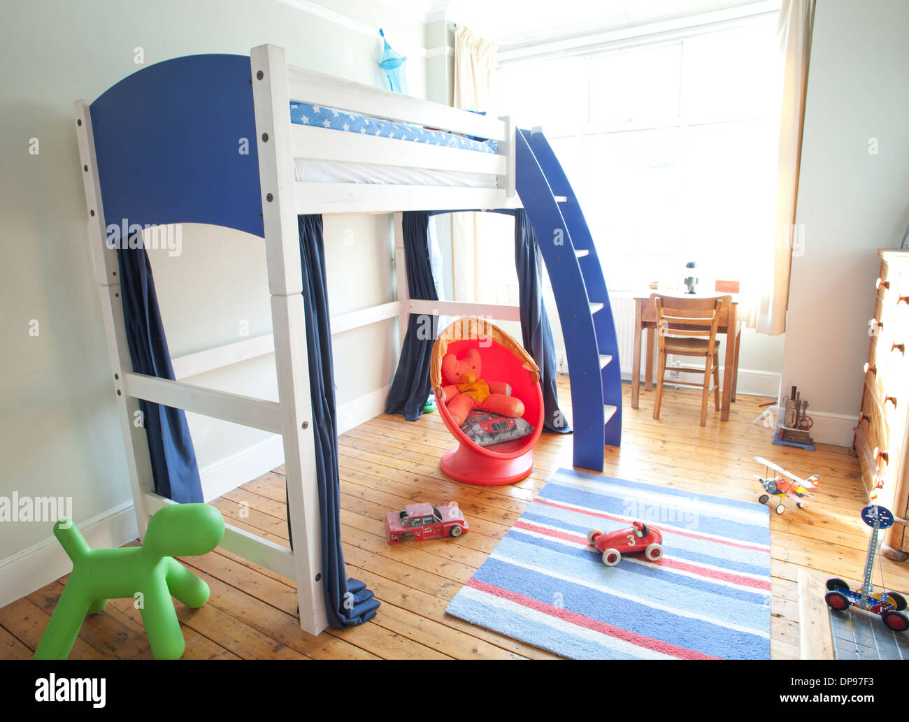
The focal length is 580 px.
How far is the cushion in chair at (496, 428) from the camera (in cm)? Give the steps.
Edges: (464, 422), (530, 433)
Real span ≈ 35.2 cm
Span in pixels = √((530 - 464)² + (433 - 422)²) = 67 px
Distance = focal length · real span / span in pixels = 580 · 35.2 / 67 = 304.7 cm
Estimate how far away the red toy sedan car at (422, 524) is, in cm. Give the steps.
Edges: (386, 530), (467, 522)
Real span ≈ 34.4 cm
Span in pixels = √((467 - 386)² + (530 - 522)²) = 81 px
Distance = focal length · real span / span in pixels = 580 · 34.4 / 81 = 246.3 cm
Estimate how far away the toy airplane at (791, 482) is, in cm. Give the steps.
Edges: (753, 460), (820, 480)
Real span ≈ 31.8 cm
Span in pixels = √((820 - 753)² + (480 - 460)²) = 70 px
Distance = focal length · real span / span in pixels = 580 · 31.8 / 70 = 263.5 cm
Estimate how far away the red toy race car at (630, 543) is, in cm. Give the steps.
Edges: (589, 546), (662, 537)
Real span ≈ 28.4 cm
Span in pixels = √((662 - 589)² + (546 - 537)²) = 74 px
Distance = focal length · real span / span in pixels = 580 · 28.4 / 74 = 222.6 cm
